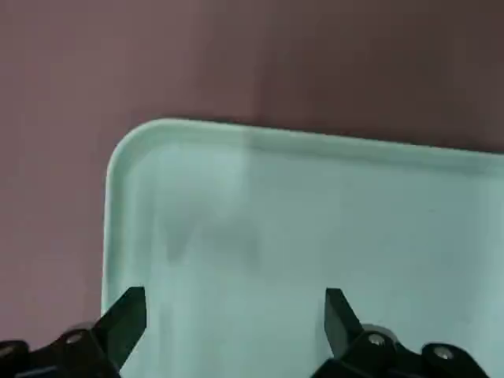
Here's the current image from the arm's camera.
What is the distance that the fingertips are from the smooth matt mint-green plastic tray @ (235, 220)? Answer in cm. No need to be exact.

4 centimetres

